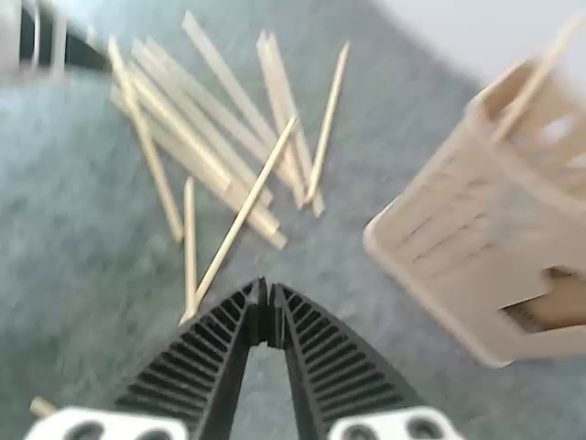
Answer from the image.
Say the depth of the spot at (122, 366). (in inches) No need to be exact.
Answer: About 10 in.
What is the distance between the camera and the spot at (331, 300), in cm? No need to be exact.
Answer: About 30 cm.
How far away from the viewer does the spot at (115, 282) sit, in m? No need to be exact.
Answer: About 0.28 m.
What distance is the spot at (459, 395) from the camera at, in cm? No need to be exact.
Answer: About 29 cm.
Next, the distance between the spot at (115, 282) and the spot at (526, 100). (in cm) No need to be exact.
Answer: About 28 cm.
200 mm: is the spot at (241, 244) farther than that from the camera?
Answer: Yes.
